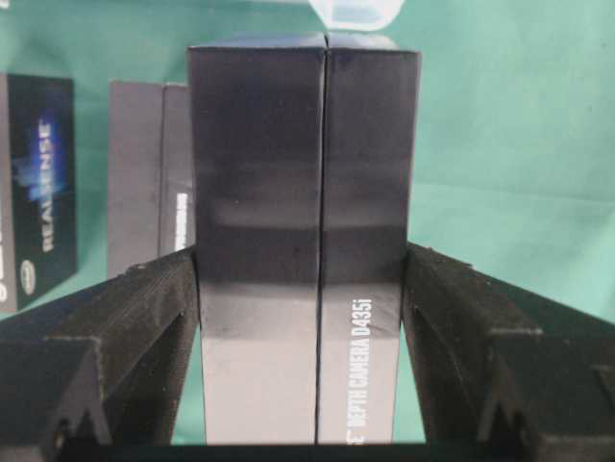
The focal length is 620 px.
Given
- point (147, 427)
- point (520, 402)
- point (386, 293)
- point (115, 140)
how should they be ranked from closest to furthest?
point (520, 402), point (147, 427), point (386, 293), point (115, 140)

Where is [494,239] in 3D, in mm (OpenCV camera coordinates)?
(134, 1, 441)

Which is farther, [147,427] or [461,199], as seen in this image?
[461,199]

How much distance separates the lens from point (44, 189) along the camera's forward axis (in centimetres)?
40.9

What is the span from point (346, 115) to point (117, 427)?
0.076 metres

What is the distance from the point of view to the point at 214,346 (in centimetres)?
15.5

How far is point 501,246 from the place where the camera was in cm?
44.1

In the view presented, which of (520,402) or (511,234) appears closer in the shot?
(520,402)

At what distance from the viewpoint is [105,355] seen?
0.337ft

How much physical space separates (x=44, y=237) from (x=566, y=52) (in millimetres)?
366

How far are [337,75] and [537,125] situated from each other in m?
0.335

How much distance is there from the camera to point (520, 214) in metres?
0.436

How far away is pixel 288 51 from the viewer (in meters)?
0.125

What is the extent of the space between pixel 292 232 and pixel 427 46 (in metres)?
0.317

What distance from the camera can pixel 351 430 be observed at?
16.2 cm

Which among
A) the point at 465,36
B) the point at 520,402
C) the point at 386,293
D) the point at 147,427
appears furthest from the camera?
the point at 465,36

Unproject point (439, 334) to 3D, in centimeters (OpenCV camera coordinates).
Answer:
(2.8, 2.0, 12.8)

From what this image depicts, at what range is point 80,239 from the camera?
1.520 feet

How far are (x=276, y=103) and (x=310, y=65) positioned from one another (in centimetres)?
1.0

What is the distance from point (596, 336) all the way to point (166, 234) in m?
0.301

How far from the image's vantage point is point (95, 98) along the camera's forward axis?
439 mm

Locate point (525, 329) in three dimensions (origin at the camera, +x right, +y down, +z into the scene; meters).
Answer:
(0.034, 0.014, 0.096)

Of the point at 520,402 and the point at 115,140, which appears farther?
the point at 115,140
